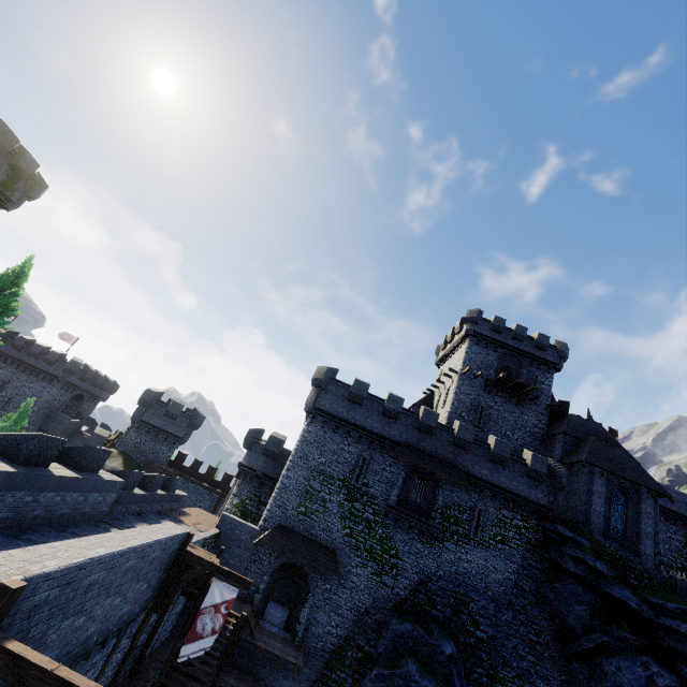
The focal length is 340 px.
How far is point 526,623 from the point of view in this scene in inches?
898

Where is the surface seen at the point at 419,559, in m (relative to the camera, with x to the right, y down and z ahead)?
(5.30, 15.14, 24.05)

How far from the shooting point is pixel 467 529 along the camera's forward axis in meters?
25.1

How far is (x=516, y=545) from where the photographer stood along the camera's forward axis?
24984 mm

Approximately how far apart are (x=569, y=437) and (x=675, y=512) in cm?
2077

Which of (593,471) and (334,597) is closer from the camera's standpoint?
(334,597)

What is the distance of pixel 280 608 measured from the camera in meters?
26.3

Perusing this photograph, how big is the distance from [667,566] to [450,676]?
33.4 metres

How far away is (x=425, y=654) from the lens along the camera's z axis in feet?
65.3

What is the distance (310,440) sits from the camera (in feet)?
87.4

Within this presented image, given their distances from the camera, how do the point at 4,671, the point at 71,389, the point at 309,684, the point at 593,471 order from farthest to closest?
the point at 71,389 → the point at 593,471 → the point at 309,684 → the point at 4,671

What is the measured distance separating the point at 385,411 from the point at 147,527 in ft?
59.7

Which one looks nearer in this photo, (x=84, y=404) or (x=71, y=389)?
(x=71, y=389)

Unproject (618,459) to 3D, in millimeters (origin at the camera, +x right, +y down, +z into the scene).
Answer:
(23095, 9769, 28812)

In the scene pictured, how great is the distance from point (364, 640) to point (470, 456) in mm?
14072

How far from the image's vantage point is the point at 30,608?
667 cm

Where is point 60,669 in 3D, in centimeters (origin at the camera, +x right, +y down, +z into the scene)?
(-450, 518, 546)

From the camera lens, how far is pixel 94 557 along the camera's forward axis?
8273mm

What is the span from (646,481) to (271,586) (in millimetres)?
29997

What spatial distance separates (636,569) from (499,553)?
977cm

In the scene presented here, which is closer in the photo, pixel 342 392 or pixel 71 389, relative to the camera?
pixel 342 392

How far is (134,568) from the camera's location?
1072 centimetres

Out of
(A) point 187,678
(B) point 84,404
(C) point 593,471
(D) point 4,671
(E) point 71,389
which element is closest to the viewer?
(D) point 4,671
